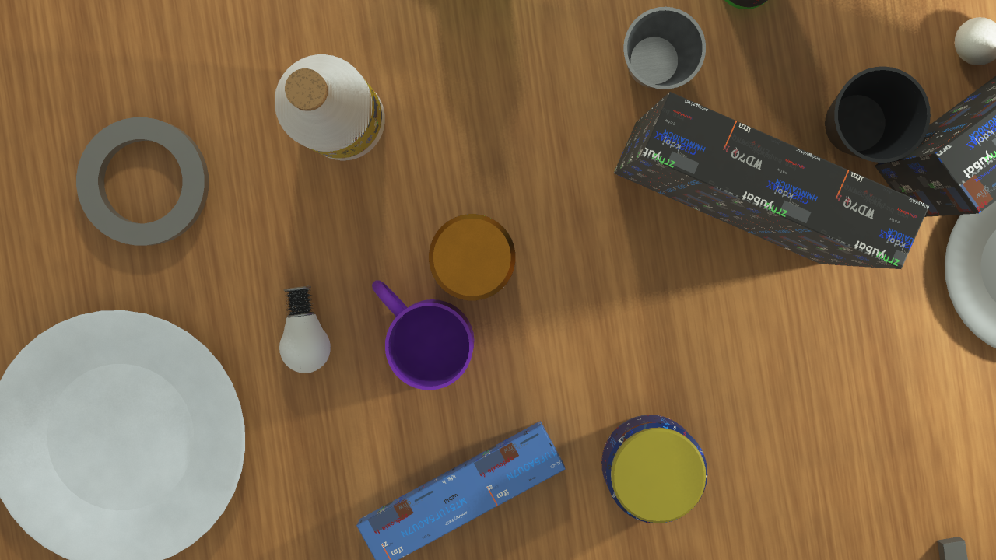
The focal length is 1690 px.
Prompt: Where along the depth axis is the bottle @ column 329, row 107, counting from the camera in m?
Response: 1.30

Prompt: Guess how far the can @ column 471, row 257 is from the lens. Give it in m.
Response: 1.44

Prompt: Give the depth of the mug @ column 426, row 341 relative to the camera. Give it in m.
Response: 1.54

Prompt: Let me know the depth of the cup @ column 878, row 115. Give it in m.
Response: 1.54

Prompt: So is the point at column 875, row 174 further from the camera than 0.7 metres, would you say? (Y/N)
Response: Y

